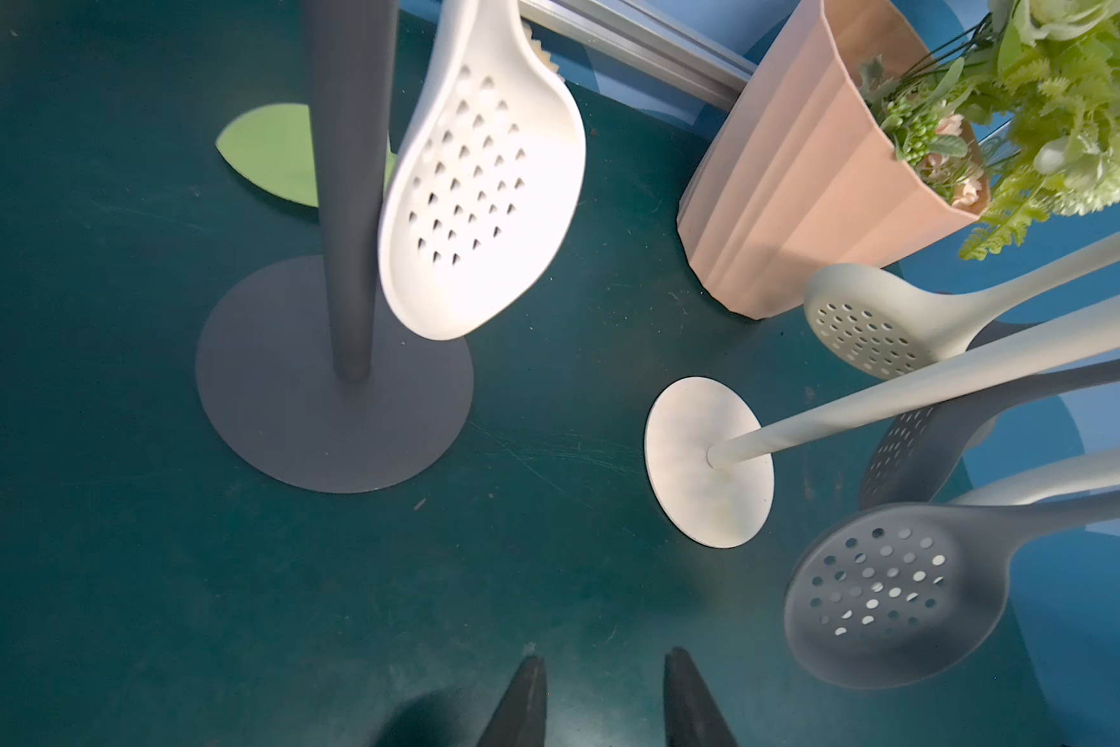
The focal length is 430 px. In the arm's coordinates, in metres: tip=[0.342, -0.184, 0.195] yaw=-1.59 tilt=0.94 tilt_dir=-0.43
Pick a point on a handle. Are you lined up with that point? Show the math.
Handle: pixel (1104, 318)
Going straight down, the gripper lands at: (451, 617)
Error right in the image ≈ 0.190 m
Error up in the image ≈ 0.107 m
Image right, in the arm's axes = (cos(yaw), sin(yaw)) = (cos(-1.59), sin(-1.59)) = (-0.019, -1.000)
Image up, in the arm's axes = (-sin(yaw), cos(yaw)) = (1.000, -0.019)
Move = error right × image right + error up × image up = 0.190 × (-0.019, -1.000) + 0.107 × (1.000, -0.019) = (0.103, -0.192) m
Goal = tip + move = (0.342, -0.184) + (0.103, -0.192) = (0.445, -0.376) m
Length of the move = √(0.103² + (-0.192)²) = 0.218 m
Lined up (within 0.02 m)? 0.218 ≥ 0.02, so no
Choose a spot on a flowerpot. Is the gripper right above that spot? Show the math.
Flowerpot: pixel (801, 196)
Going straight down, the gripper lands at: (451, 617)
Error right in the image ≈ 0.184 m
Error up in the image ≈ 0.257 m
Image right, in the arm's axes = (cos(yaw), sin(yaw)) = (cos(-1.59), sin(-1.59)) = (-0.019, -1.000)
Image up, in the arm's axes = (-sin(yaw), cos(yaw)) = (1.000, -0.019)
Move = error right × image right + error up × image up = 0.184 × (-0.019, -1.000) + 0.257 × (1.000, -0.019) = (0.254, -0.189) m
Goal = tip + move = (0.342, -0.184) + (0.254, -0.189) = (0.596, -0.373) m
Length of the move = √(0.254² + (-0.189)²) = 0.317 m
Lined up (within 0.02 m)? 0.317 ≥ 0.02, so no
